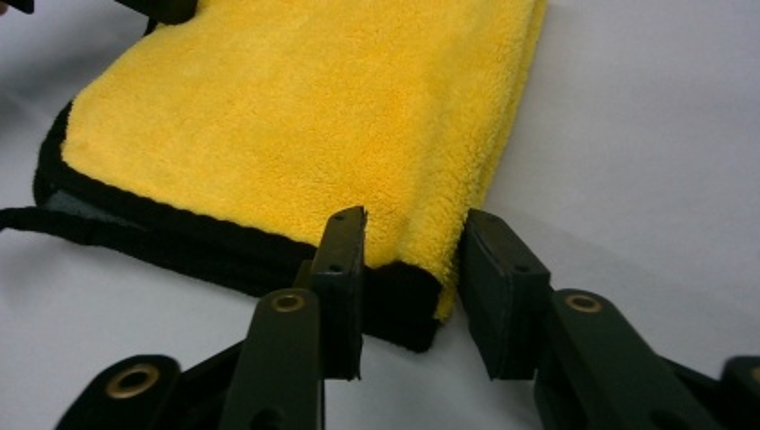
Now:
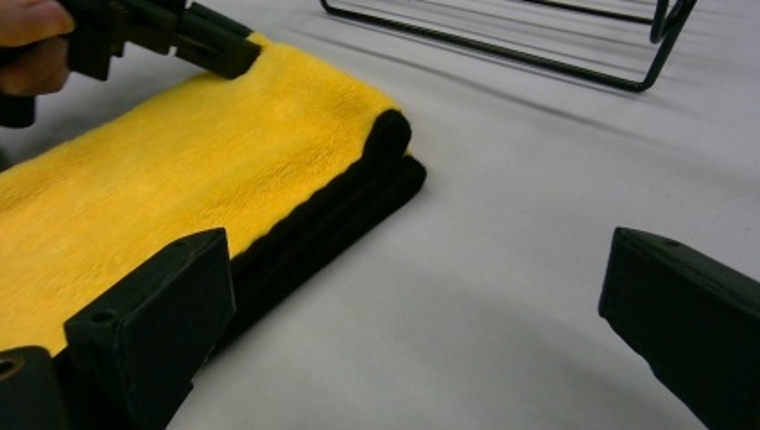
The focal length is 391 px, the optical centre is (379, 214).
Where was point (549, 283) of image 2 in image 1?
[656, 98]
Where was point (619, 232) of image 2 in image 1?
on the gripper
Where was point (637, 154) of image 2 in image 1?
out of view
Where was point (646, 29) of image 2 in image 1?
out of view
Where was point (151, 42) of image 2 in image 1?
out of view
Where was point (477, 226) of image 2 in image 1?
[568, 58]
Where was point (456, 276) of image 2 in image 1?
[551, 105]
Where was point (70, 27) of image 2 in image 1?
out of view
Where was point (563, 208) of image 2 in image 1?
[664, 29]
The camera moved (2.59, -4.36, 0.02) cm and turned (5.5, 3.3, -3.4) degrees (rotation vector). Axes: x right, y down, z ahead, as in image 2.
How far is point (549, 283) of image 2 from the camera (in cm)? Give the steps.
Same point in image 1: (656, 98)
Lens distortion: small
Corrected for the turn = (656, 98) rotated by (-5.5, -3.3, 3.4) degrees = (623, 156)
Parallax in y = 156 - 283 = -127 px
Pixels from centre = 156 - 214 = -58 px
Depth = (focal length · move down - pixels from centre · move ahead) / parallax = (391 · (-4.36) - (-58) · 0.02) / (-127) = (-1704.76 - (-1.16)) / (-127) = -1703.6 / (-127) = 13.4 cm
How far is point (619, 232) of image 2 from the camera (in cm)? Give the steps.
Same point in image 1: it moves with the camera, so can't triangulate
Estimated depth ≈ 8.4 cm
